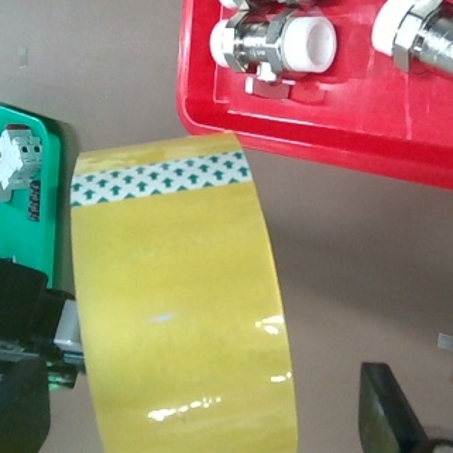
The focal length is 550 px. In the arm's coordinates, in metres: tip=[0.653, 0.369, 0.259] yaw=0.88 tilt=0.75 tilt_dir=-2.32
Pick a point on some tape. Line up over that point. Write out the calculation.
Tape: pixel (179, 330)
Spot straight below the gripper: (210, 375)
Offset right in the image ≈ 0.007 m (measured parallel to the ground, though from here the point appears left of the landing spot)
Offset up in the image ≈ 0.020 m
Image right, in the arm's axes = (cos(yaw), sin(yaw)) = (cos(0.88), sin(0.88)) = (0.637, 0.771)
Image up, in the arm's axes = (-sin(yaw), cos(yaw)) = (-0.771, 0.637)
Move = offset right · image right + offset up · image up = 0.007 · (0.637, 0.771) + 0.020 · (-0.771, 0.637) = (-0.011, 0.018) m
Target = tip + move = (0.653, 0.369) + (-0.011, 0.018) = (0.642, 0.387) m
Length of the move = √((-0.011)² + 0.018²) = 0.021 m
Lined up already (within 0.02 m)? 0.021 ≥ 0.02, so no
